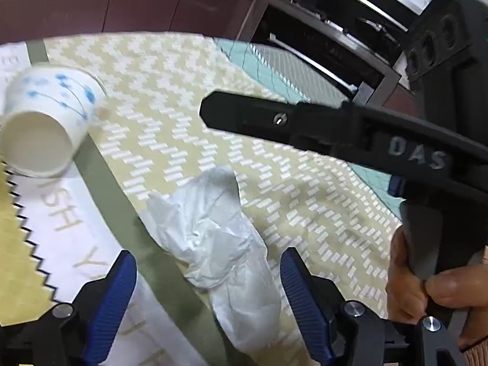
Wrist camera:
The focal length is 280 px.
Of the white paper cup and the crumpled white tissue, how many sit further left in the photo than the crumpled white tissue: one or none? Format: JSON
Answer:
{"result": "one"}
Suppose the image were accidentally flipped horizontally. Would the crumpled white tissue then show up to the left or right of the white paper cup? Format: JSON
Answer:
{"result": "left"}
